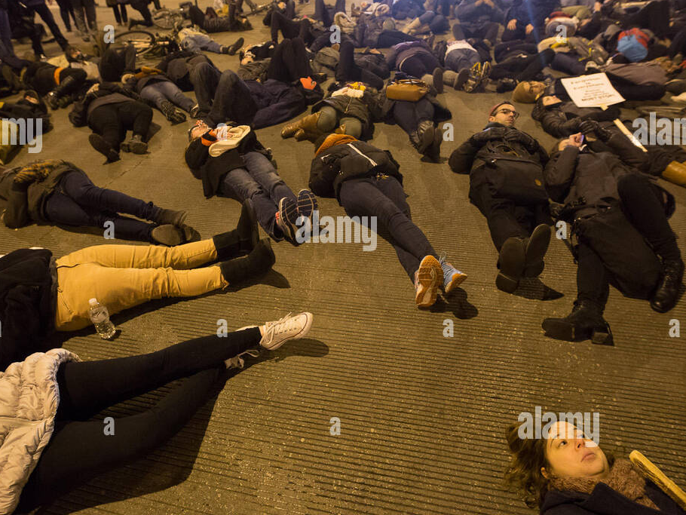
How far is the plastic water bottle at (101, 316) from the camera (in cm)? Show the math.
Opposite edges: (91, 298), (111, 339)
True size ≈ 27.7 cm
Size in pixels = √((111 − 91)² + (339 − 298)²) = 46 px
Focal length ≈ 380 px
Distance = focal length × true size / size in pixels = 380 × 27.7 / 46 = 228.8 cm
